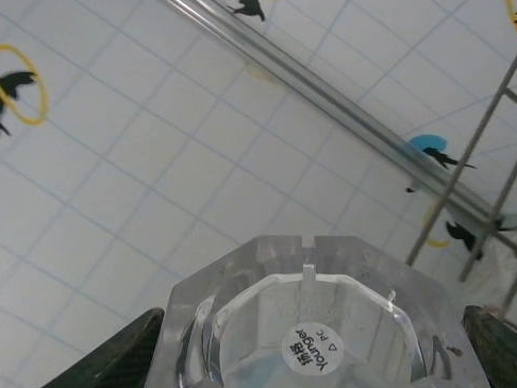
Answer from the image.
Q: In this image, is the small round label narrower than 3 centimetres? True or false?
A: True.
